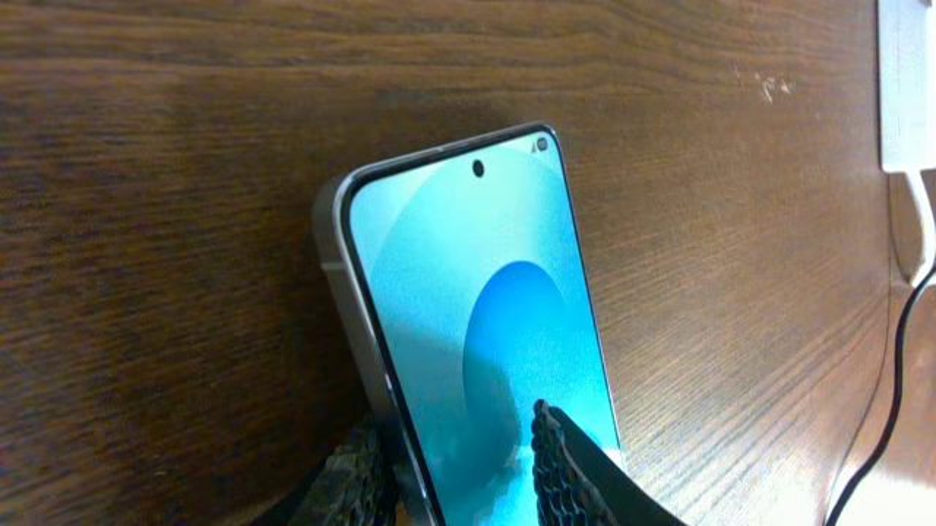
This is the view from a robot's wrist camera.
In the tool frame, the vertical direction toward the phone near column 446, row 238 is up.
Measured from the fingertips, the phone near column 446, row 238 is 3.9 cm away.
